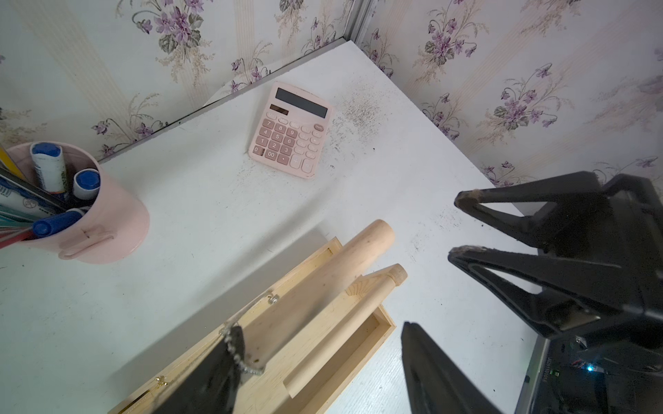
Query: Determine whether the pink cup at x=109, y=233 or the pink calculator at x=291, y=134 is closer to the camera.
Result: Pretty sure it's the pink cup.
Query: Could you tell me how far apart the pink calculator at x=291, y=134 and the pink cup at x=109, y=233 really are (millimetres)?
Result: Close to 279mm.
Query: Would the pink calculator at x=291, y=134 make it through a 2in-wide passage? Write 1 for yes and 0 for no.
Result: 0
